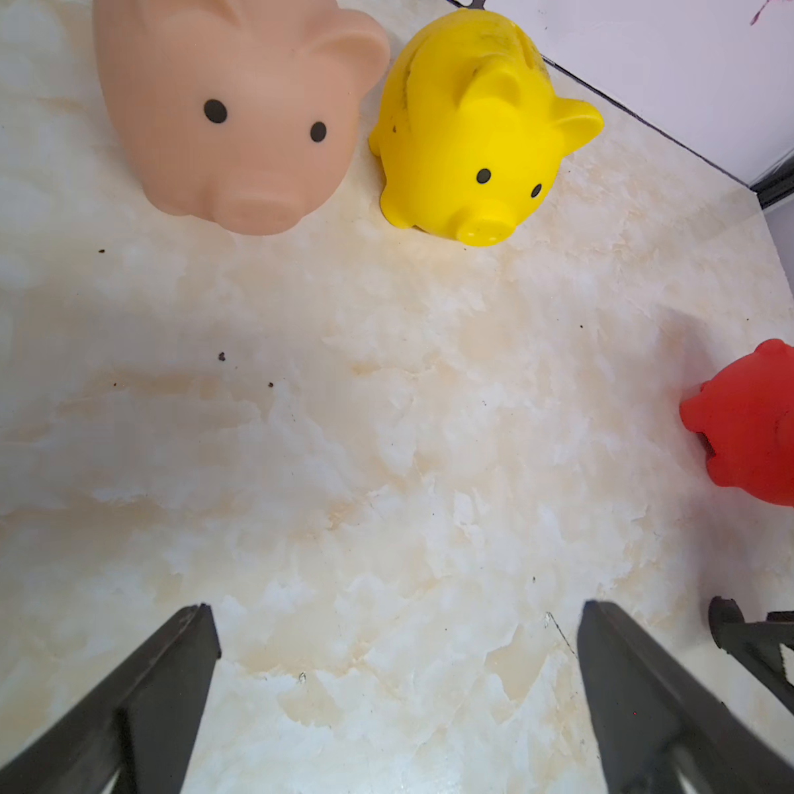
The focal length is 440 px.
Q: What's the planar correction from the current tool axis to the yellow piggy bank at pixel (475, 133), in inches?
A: It's 1.6 inches right and 3.6 inches up.
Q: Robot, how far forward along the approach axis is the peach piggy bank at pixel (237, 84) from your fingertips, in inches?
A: About 4.4 inches, forward only.
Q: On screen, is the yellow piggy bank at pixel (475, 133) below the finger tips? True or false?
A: False.
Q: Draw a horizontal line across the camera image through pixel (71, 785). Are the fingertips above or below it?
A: In the camera image, the fingertips are above pixel (71, 785).
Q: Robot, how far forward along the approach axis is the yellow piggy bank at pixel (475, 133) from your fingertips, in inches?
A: About 7.1 inches, forward only.
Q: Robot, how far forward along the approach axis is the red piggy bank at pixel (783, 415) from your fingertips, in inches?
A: About 7.7 inches, forward only.
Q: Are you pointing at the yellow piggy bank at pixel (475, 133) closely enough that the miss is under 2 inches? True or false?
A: False
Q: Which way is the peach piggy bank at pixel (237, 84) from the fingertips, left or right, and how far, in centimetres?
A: Estimate: 5.2 centimetres left.
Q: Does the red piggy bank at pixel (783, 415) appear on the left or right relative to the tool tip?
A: Should be right.
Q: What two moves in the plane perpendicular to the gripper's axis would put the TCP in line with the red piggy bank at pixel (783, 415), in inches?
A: Move the gripper 10.4 inches right and 2.6 inches down.
